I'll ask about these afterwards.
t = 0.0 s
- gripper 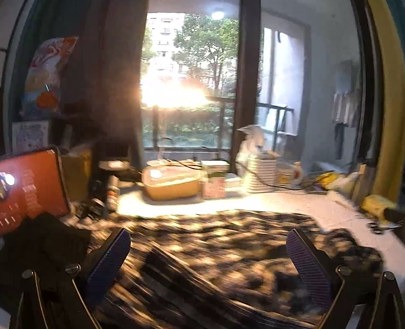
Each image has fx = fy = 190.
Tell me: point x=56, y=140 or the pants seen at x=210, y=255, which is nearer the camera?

pants seen at x=210, y=255

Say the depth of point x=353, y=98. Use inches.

49.7

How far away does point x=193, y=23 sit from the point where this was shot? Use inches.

24.5

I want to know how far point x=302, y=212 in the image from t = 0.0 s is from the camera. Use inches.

17.0

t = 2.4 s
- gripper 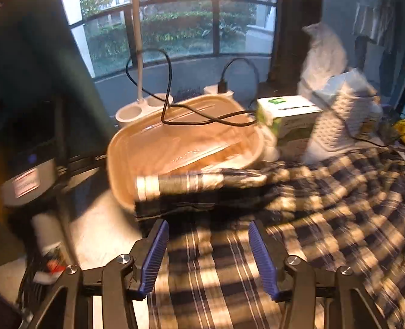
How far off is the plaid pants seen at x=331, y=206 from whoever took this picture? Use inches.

6.3

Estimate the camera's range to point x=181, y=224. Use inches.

6.2

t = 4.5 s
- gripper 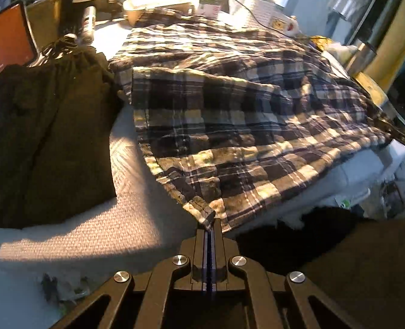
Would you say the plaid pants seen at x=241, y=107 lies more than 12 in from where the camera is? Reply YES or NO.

NO

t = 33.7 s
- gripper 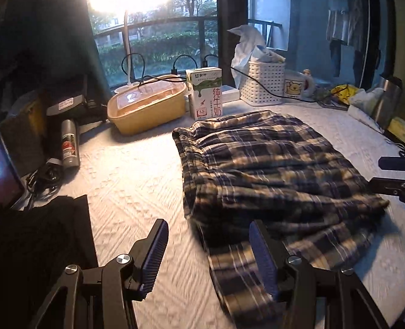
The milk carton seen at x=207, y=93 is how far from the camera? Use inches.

14.2

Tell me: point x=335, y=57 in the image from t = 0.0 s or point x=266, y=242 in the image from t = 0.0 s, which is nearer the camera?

point x=266, y=242 in the image from t = 0.0 s

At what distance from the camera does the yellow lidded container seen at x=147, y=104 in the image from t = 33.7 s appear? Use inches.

13.1

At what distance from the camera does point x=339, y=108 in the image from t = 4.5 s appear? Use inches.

9.6

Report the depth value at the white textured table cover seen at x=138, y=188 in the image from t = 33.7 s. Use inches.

9.4

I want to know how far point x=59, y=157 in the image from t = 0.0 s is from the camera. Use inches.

13.9

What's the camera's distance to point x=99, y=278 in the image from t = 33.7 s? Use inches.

2.4

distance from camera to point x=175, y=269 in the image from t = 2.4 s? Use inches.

5.0

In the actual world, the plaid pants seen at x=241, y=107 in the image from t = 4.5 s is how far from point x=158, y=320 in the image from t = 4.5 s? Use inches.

7.0

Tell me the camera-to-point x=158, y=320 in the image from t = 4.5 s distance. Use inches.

1.6

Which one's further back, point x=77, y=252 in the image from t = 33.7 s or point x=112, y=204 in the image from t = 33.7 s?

point x=112, y=204 in the image from t = 33.7 s

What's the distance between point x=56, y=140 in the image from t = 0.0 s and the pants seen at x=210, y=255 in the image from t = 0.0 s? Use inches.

19.8

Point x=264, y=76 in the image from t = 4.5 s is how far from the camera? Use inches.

8.2

